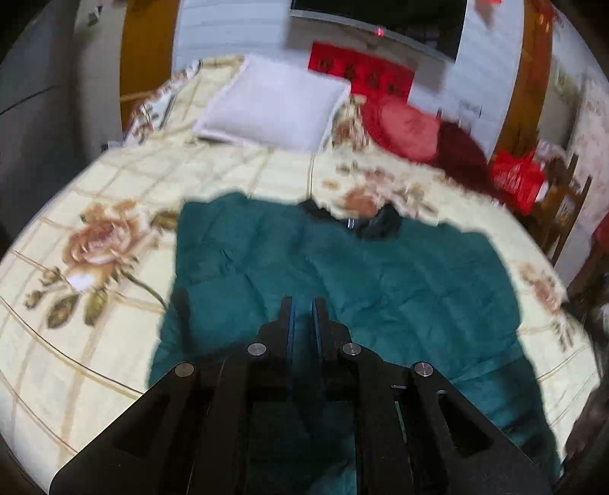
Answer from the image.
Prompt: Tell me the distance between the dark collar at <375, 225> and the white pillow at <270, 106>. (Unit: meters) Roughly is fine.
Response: Approx. 0.50 meters

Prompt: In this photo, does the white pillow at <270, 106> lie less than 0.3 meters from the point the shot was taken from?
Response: No

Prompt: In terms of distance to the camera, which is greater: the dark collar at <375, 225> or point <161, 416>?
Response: The dark collar at <375, 225>

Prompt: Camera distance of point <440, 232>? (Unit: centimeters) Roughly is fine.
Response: Approx. 34 centimeters

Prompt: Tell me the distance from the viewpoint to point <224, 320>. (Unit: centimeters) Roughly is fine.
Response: Approx. 16 centimeters

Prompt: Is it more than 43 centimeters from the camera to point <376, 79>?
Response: Yes

